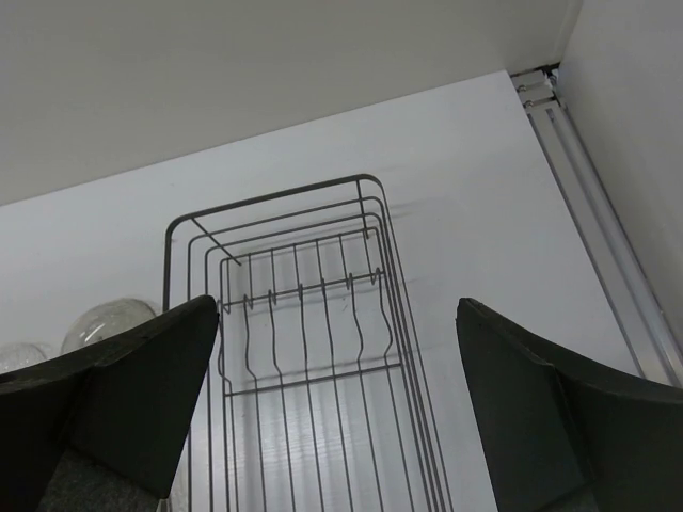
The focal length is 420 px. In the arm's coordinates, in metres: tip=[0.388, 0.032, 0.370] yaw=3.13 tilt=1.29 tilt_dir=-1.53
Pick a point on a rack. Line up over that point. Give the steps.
Rack: pixel (314, 420)
Going straight down, the gripper lands at: (410, 394)
Error right in the picture ≈ -0.109 m
Error up in the picture ≈ -0.026 m
Picture right, in the arm's axes = (cos(yaw), sin(yaw)) = (cos(3.13), sin(3.13)) = (-1.000, 0.012)
Picture up, in the arm's axes = (-sin(yaw), cos(yaw)) = (-0.012, -1.000)
Move = error right × picture right + error up × picture up = -0.109 × (-1.000, 0.012) + (-0.026) × (-0.012, -1.000) = (0.109, 0.025) m
Goal = tip + move = (0.388, 0.032) + (0.109, 0.025) = (0.497, 0.057) m
Distance to move = √(0.109² + 0.025²) = 0.112 m
Lined up before moving (within 0.02 m)? 0.112 ≥ 0.02, so no
